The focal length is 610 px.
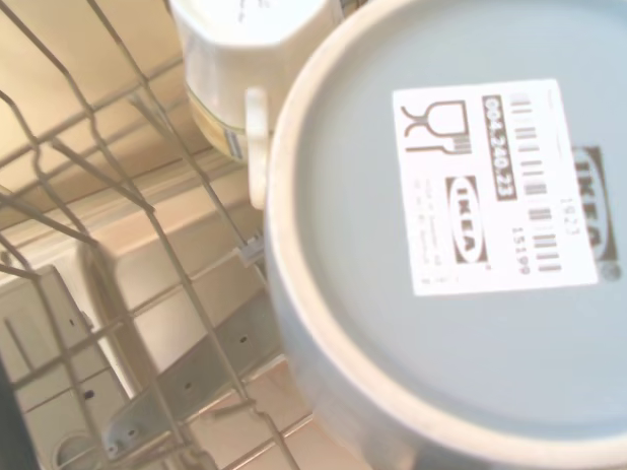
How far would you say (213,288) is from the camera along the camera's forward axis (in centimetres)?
56.8

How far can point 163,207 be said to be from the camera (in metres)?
0.578

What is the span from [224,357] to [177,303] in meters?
0.304

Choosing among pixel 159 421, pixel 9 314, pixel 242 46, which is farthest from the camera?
pixel 9 314

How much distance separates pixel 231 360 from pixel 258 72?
15.7 cm

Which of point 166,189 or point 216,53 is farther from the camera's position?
point 166,189

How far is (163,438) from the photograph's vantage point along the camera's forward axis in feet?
1.030

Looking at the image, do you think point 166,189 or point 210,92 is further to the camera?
point 166,189

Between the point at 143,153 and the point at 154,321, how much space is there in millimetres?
156

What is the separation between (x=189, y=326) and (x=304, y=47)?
15.39 inches

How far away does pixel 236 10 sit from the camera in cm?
21.4

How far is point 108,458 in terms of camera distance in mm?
318

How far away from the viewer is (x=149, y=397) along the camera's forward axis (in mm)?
317

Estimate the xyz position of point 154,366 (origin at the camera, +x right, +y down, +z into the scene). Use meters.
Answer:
(-0.142, 0.118, 0.547)

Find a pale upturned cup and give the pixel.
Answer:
(444,247)

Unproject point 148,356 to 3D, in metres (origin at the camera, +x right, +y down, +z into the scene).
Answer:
(-0.147, 0.109, 0.547)

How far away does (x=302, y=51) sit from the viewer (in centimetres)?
21.9

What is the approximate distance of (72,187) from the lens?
56.1cm
